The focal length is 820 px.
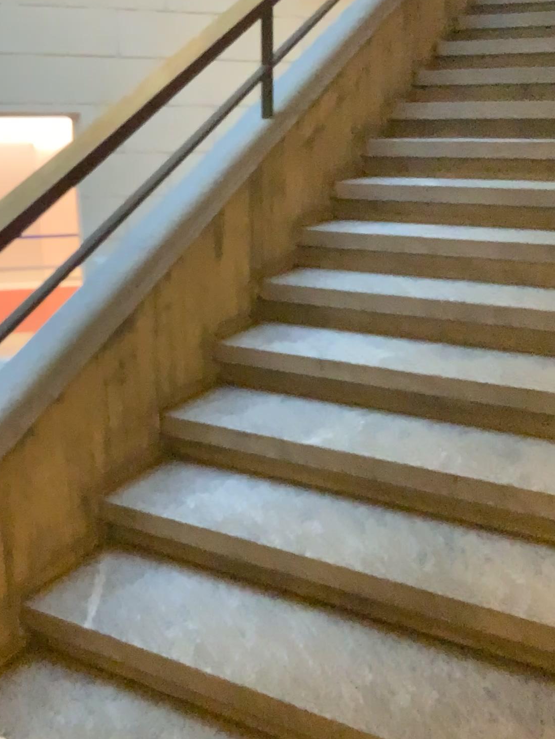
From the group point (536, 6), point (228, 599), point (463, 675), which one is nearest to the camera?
point (463, 675)

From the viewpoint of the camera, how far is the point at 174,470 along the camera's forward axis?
2487 millimetres

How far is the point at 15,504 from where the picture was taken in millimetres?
2017

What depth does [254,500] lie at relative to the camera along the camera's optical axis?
2.29 metres

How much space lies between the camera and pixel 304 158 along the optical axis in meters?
3.20

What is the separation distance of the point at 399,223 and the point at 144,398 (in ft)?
4.31

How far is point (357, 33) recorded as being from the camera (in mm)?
3636

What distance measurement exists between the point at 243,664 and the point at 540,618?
25.9 inches

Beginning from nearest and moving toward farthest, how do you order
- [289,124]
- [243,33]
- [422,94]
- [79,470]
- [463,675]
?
1. [463,675]
2. [79,470]
3. [243,33]
4. [289,124]
5. [422,94]

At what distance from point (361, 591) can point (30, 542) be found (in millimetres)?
848

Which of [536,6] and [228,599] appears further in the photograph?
[536,6]

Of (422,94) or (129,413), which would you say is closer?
(129,413)

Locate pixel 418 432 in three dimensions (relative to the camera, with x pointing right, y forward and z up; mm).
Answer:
(401, 2344, -179)

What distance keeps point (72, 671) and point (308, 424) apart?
3.08 feet

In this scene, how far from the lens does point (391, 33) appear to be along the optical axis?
3847mm

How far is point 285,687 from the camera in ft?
5.84

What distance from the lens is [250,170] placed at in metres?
2.90

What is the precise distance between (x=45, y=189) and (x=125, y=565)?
103 centimetres

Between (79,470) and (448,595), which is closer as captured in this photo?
(448,595)

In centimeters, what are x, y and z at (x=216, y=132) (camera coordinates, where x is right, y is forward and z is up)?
(-21, 280, 81)

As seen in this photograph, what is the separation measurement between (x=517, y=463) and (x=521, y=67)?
8.50 ft

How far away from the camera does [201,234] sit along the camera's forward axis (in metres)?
2.64

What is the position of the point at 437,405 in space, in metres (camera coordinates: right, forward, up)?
(0.47, 2.43, -0.11)
